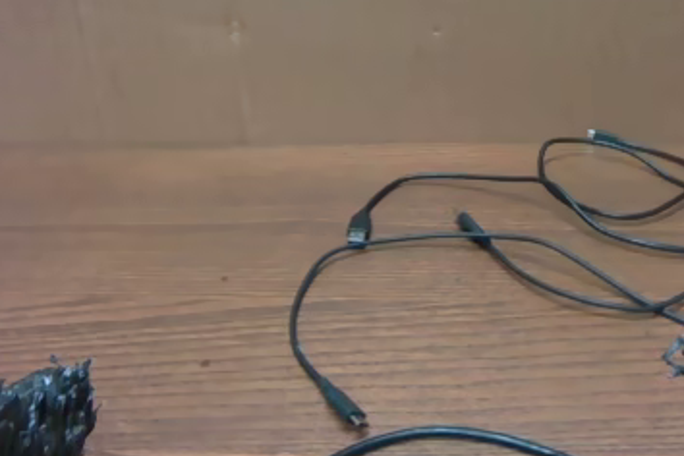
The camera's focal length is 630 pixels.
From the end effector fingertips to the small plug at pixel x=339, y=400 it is 0.24 metres.
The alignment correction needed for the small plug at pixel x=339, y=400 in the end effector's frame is 0.03 metres to the left and 0.17 metres down.
